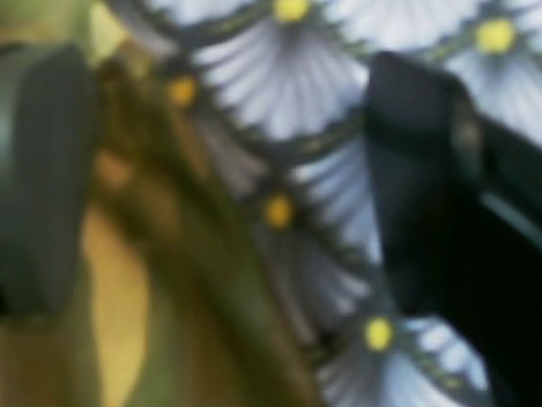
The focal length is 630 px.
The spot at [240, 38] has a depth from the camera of 11.6 centimetres.
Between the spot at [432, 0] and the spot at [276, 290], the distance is 6.2 centimetres.
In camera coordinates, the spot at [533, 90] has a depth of 12.1 centimetres.
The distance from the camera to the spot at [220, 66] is 11.6 centimetres.
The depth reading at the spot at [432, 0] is 11.9 centimetres.
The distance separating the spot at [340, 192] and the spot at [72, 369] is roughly 5.6 centimetres.
